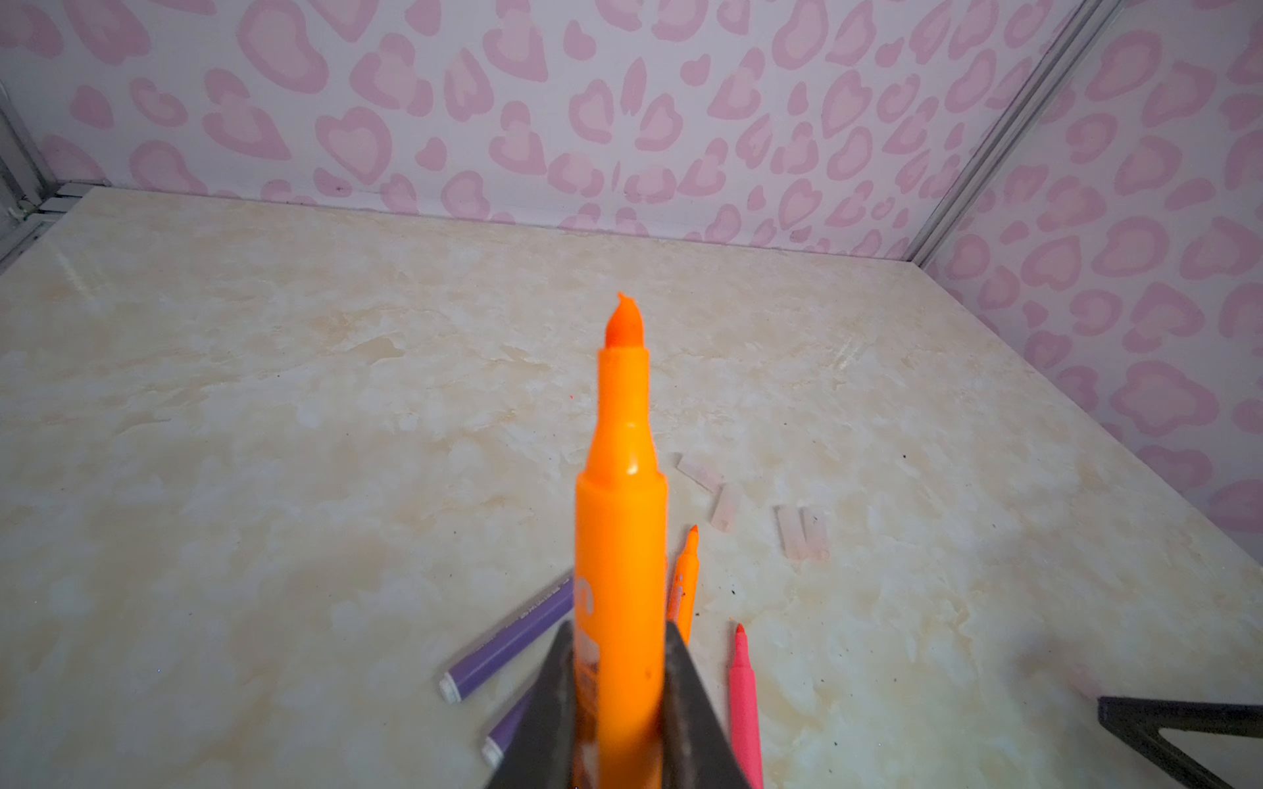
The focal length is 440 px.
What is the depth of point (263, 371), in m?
0.333
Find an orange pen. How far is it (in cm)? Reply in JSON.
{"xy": [616, 754], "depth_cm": 6.3}
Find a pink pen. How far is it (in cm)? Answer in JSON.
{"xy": [743, 697], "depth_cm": 25.0}
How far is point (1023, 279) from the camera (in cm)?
68.7
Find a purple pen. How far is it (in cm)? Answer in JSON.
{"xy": [550, 606], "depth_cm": 25.5}
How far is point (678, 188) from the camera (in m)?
0.624
